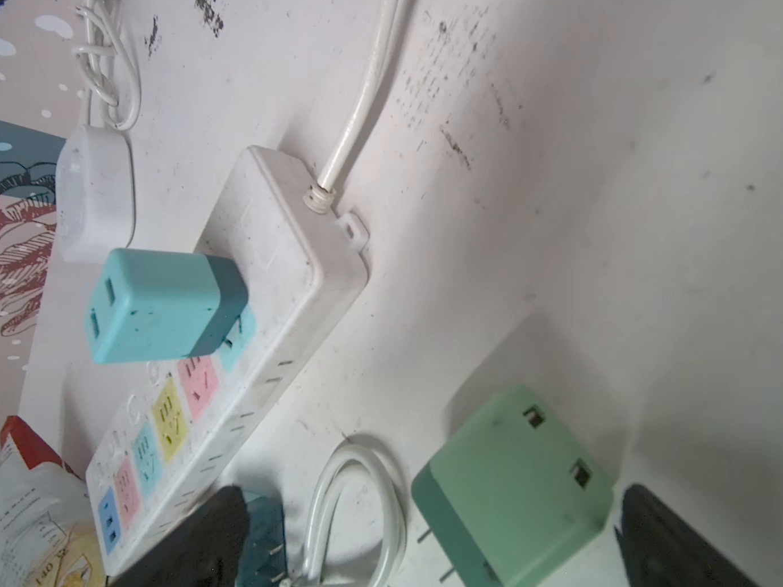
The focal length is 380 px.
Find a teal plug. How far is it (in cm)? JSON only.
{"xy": [167, 302], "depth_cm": 14.2}
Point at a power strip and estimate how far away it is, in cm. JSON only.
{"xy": [186, 420], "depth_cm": 20.1}
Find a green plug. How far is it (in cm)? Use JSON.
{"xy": [512, 494], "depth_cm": 10.3}
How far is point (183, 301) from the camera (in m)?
0.147
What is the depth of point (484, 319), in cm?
13.7
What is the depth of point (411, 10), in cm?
15.6
